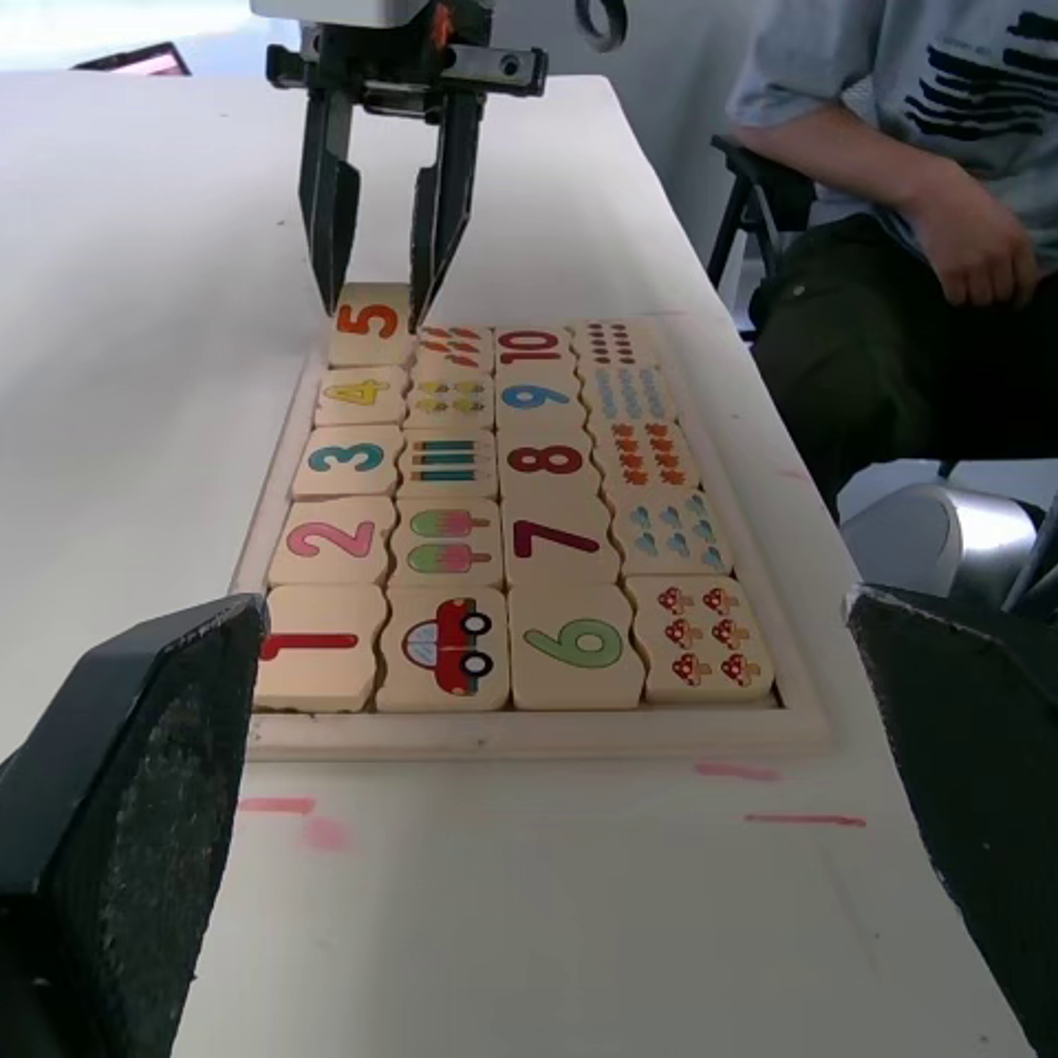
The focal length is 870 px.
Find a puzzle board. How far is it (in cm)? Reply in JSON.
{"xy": [514, 486], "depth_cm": 24.0}
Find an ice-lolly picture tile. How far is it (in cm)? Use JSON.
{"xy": [318, 649], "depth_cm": 19.1}
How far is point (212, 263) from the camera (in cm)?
38.2
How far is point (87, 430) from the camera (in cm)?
27.2
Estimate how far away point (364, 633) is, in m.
0.195
